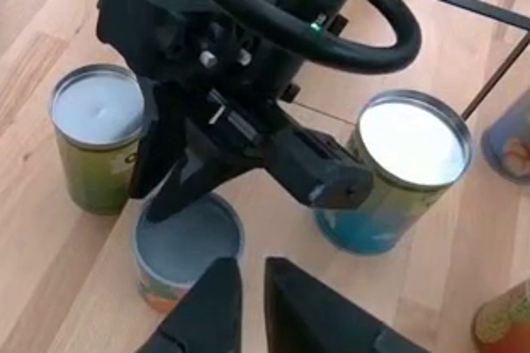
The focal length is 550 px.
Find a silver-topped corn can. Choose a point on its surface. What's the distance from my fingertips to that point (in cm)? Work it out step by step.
Where the fingertips would meet: at (255, 285), depth ≈ 10.9 cm
Silver-topped corn can: at (411, 134), depth ≈ 32.1 cm
Forward = object depth - fingertip depth = 32.1 - 10.9 = 21.2 cm
Right of the fingertips ≈ 11.2 cm
Down from the fingertips ≈ -5.1 cm
Total distance = sqrt(forward^2 + right^2 + down^2) = sqrt(21.2^2 + 11.2^2 + (-5.1)^2) = 24.5 cm
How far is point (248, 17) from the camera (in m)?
0.181
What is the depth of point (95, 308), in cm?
35.0
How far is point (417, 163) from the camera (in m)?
0.309
